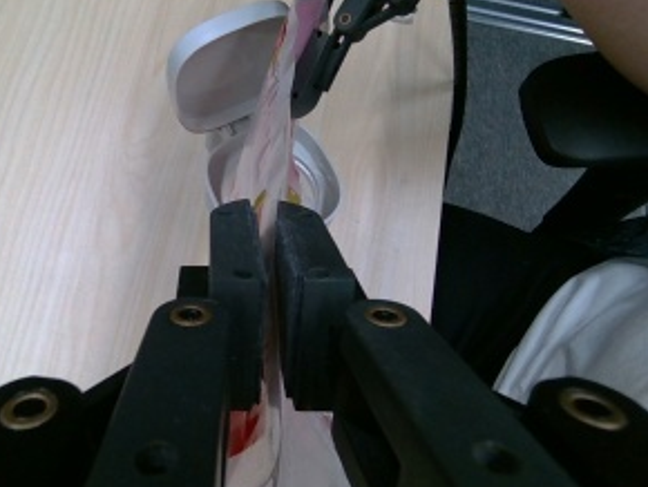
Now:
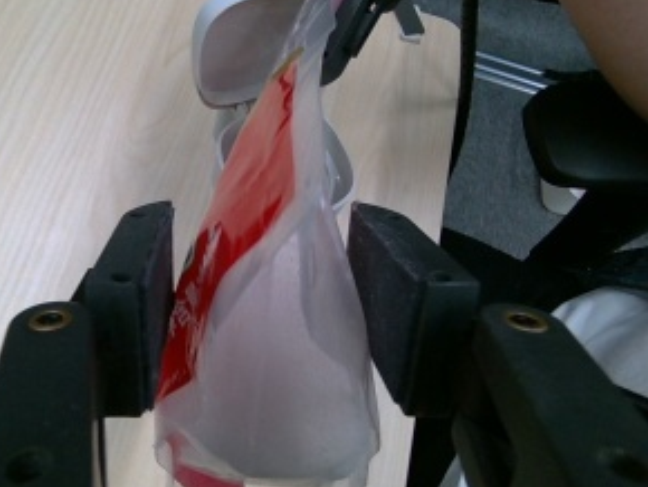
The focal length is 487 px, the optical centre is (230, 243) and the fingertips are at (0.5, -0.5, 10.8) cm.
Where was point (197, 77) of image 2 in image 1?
[176, 110]
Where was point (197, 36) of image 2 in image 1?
[171, 74]
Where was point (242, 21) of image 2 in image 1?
[216, 55]
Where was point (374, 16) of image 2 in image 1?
[343, 49]
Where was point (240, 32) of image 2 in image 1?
[216, 63]
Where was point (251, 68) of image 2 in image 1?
[235, 86]
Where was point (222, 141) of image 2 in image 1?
[208, 167]
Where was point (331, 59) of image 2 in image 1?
[302, 97]
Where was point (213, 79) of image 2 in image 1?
[194, 106]
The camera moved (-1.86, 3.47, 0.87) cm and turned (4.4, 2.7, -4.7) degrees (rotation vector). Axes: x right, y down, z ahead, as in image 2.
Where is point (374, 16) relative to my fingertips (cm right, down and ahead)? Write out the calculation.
Match in image 1: (343, 49)
Lens distortion: small
Corrected for the turn = (343, 49) rotated by (-4.4, -2.7, 4.7) degrees = (330, 101)
Shift in y = 101 − 16 = 85 px
Pixels from centre = 101 − 243 = -142 px
Depth = (focal length × move down − pixels from centre × move ahead) ÷ shift = (487 × 3.47 − (-142) × 0.87) ÷ 85 = (1689.89 − (-123.54)) ÷ 85 = 1813.43 ÷ 85 = 21.3 cm
Right of the camera = (x − centre x) × depth ÷ focal length = (374 − 230) × 21.3 ÷ 487 = 6.3 cm
Down from the camera = (y − centre y) × depth ÷ focal length = (16 − 243) × 21.3 ÷ 487 = -9.9 cm
From the fingertips = (right, down, depth) − fingertips = (6.3, -9.9, 21.3) − (0.5, -0.5, 10.8) = (5.8, -9.4, 10.5) cm
Between the fingers? no
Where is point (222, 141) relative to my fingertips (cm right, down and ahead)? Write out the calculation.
Match in image 1: (208, 167)
Lens distortion: small
Corrected for the turn = (208, 167) rotated by (-4.4, -2.7, 4.7) degrees = (190, 202)
Shift in y = 202 − 141 = 61 px
Pixels from centre = 202 − 243 = -41 px
Depth = (focal length × move down − pixels from centre × move ahead) ÷ shift = (487 × 3.47 − (-41) × 0.87) ÷ 61 = (1689.89 − (-35.67)) ÷ 61 = 1725.56 ÷ 61 = 28.3 cm
Right of the camera = (x − centre x) × depth ÷ focal length = (222 − 230) × 28.3 ÷ 487 = -0.5 cm
Down from the camera = (y − centre y) × depth ÷ focal length = (141 − 243) × 28.3 ÷ 487 = -5.9 cm
From the fingertips = (right, down, depth) − fingertips = (-0.5, -5.9, 28.3) − (0.5, -0.5, 10.8) = (-1.0, -5.4, 17.5) cm
Between the fingers? no
